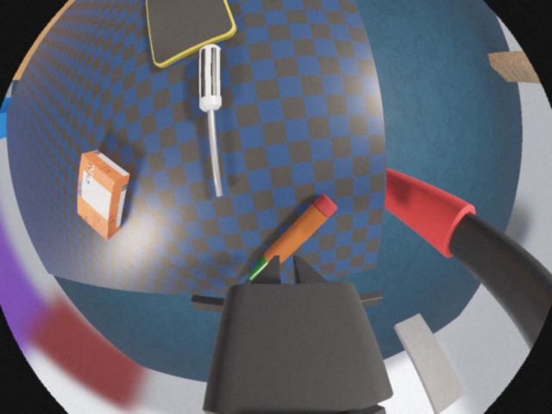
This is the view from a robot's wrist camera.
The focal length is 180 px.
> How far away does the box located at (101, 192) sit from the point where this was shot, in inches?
Looking through the camera, the box located at (101, 192) is about 4.7 inches away.
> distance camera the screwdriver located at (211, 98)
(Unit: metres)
The z-distance from the camera to the screwdriver located at (211, 98) is 0.109 metres.
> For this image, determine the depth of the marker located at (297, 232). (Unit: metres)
Seen from the camera, the marker located at (297, 232) lies at a depth of 0.152 metres.
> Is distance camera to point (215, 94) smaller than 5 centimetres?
No
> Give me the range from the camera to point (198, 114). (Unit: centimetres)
In this image, the depth of point (198, 114) is roughly 12.7 centimetres.
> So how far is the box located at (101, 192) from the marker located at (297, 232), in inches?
The real-world distance between the box located at (101, 192) and the marker located at (297, 232) is approximately 7.7 inches.
